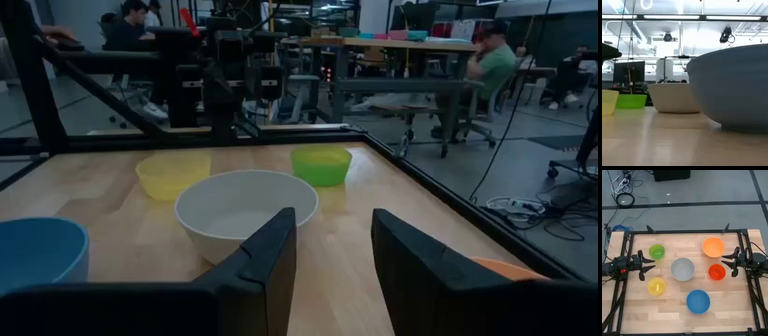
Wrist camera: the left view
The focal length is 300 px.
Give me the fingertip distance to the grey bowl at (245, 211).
Right now, the grey bowl at (245, 211) is 34.7 centimetres from the gripper tips.
